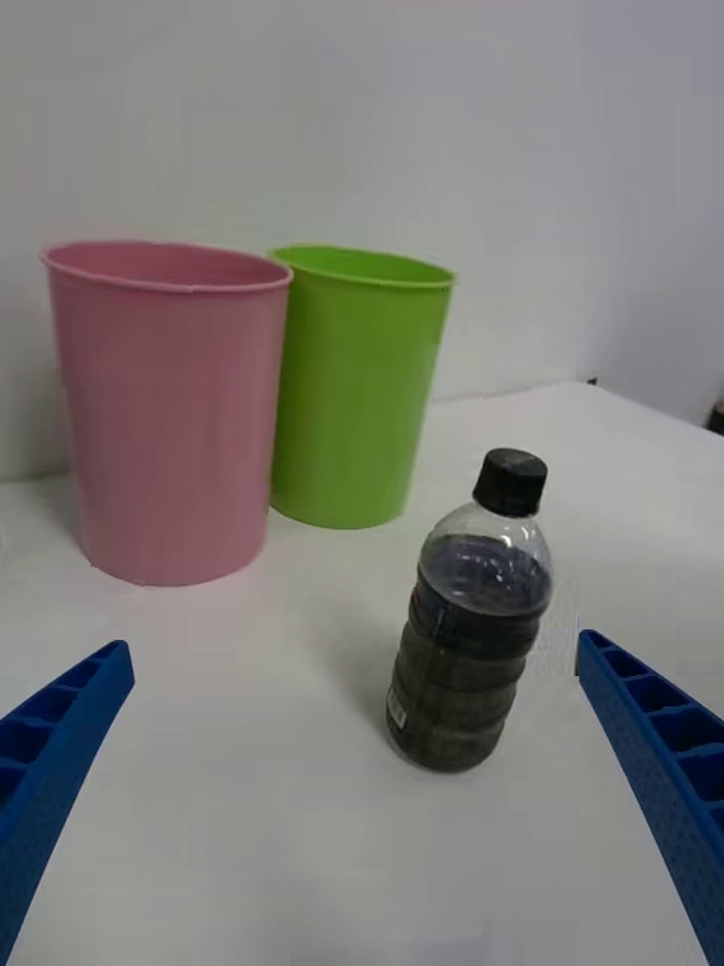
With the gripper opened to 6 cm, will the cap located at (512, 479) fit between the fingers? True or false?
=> true
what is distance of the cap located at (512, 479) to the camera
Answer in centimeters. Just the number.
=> 26.6
